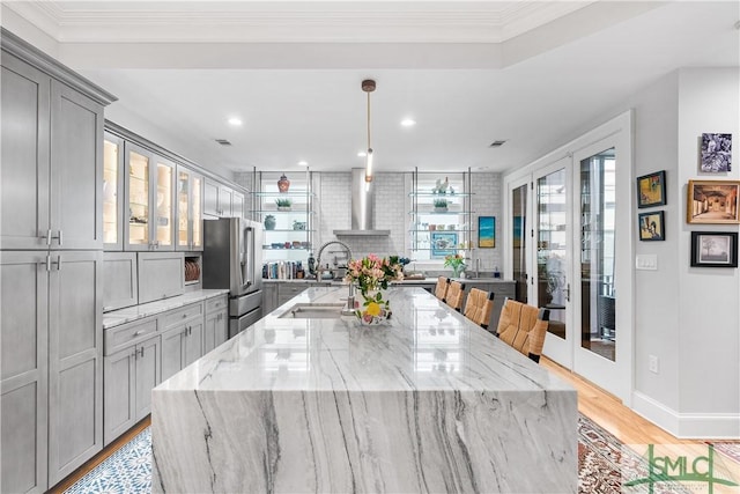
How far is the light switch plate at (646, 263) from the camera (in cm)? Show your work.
Edges: (635, 262), (657, 262)
Actual span ≈ 17.8 cm
Span in the image = 657 − 635 = 22 px
Focal length ≈ 390 px
Depth = focal length × actual span ÷ span in the image = 390 × 17.8 ÷ 22 = 315.5 cm
